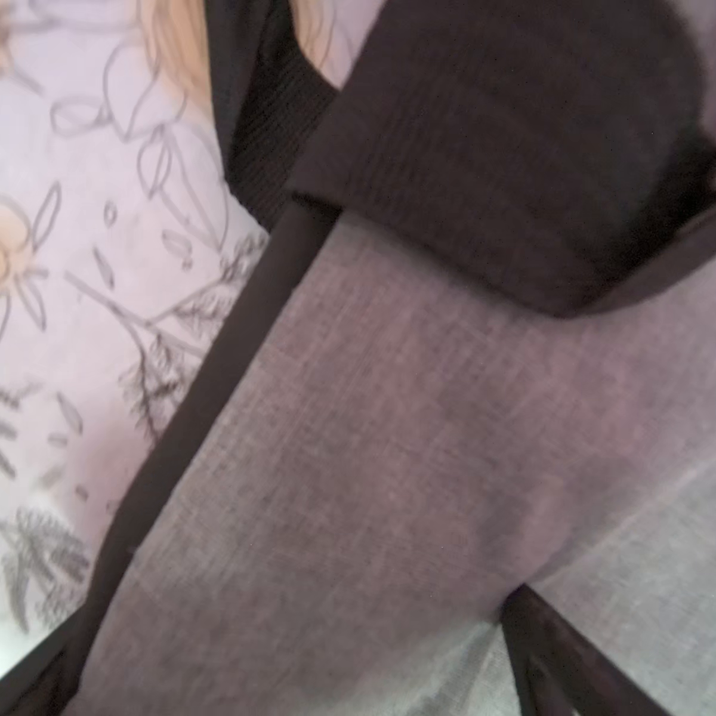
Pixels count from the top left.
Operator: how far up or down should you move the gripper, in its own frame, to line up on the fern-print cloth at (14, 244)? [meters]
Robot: Up by 0.073m
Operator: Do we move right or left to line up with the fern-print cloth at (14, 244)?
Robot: Left
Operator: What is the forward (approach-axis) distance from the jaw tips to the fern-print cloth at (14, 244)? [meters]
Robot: Around 0.020m
